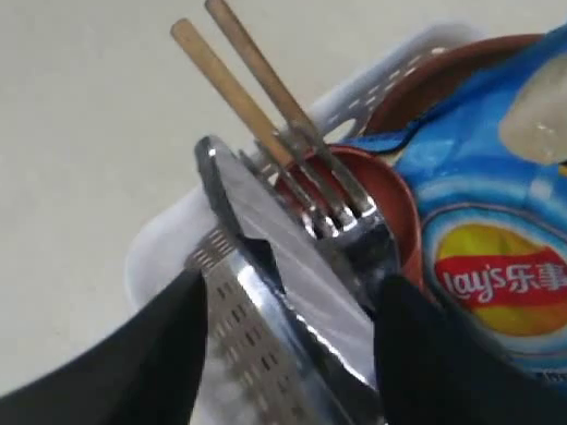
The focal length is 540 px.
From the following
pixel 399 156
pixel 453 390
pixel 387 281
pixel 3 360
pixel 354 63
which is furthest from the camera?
pixel 354 63

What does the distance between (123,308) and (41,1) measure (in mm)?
174

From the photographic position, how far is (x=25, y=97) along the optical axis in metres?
0.27

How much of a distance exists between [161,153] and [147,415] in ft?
0.66

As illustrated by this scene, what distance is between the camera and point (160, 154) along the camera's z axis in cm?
26.4

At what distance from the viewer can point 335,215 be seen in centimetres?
15.5

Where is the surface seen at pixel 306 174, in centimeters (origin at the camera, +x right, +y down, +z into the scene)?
(0.7, -1.1, 15.7)

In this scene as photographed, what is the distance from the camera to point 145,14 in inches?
11.23

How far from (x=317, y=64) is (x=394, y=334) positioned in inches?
7.89

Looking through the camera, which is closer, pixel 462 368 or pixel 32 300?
pixel 462 368

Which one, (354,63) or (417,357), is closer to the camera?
(417,357)

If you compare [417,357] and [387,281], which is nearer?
[417,357]

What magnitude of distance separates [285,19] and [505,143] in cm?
17.6

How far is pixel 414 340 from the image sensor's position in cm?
9.2

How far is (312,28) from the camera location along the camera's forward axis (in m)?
0.28

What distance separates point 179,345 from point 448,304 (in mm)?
98

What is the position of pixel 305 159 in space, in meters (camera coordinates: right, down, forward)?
(0.007, -0.016, 0.157)

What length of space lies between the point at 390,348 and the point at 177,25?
229 mm

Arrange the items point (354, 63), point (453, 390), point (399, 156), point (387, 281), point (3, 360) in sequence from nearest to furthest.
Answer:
1. point (453, 390)
2. point (387, 281)
3. point (399, 156)
4. point (3, 360)
5. point (354, 63)

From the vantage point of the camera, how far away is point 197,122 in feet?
0.88

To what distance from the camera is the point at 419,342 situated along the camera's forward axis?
0.09 m

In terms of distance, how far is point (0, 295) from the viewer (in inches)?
9.71

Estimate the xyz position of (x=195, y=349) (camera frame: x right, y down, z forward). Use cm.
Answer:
(-1.7, 2.7, 10.7)
